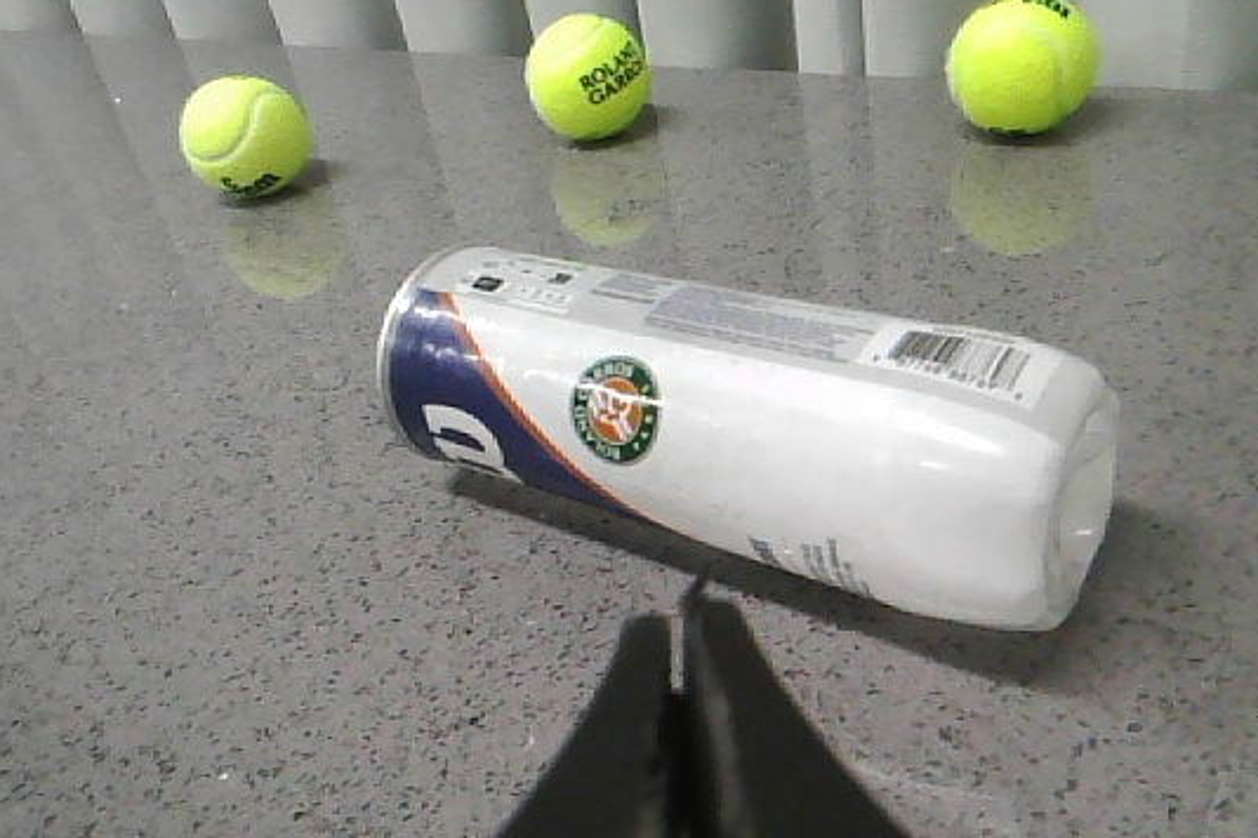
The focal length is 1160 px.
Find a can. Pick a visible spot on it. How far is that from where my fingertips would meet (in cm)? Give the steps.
Where the fingertips would meet: at (693, 696), depth ≈ 11.7 cm
Can: at (915, 464), depth ≈ 26.3 cm
Ahead = object depth - fingertip depth = 26.3 - 11.7 = 14.6 cm
Right of the fingertips ≈ 5.4 cm
Down from the fingertips ≈ -1.2 cm
Distance = √(ahead² + right² + down²) = √(14.6² + 5.4² + (-1.2)²) = 15.6 cm
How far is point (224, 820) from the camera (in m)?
0.286
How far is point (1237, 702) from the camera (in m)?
0.270
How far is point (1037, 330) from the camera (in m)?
0.419
